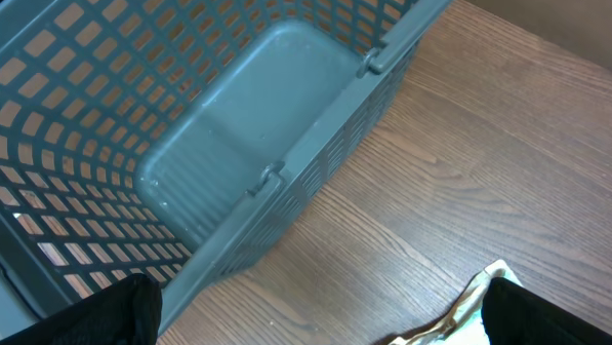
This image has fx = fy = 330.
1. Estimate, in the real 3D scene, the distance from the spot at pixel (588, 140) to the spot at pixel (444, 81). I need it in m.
0.211 m
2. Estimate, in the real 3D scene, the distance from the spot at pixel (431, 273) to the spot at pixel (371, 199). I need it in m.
0.124 m
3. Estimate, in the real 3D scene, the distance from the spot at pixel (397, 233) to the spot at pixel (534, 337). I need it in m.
0.385 m
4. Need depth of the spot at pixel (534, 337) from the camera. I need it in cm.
7.2 cm
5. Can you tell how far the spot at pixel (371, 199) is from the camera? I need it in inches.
18.3 in
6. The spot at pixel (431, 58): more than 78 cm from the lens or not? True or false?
false
